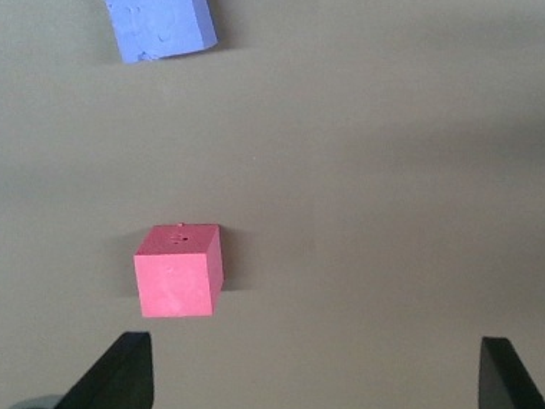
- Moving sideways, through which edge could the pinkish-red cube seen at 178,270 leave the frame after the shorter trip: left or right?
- Left.
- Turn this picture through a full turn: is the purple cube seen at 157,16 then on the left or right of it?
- Left.
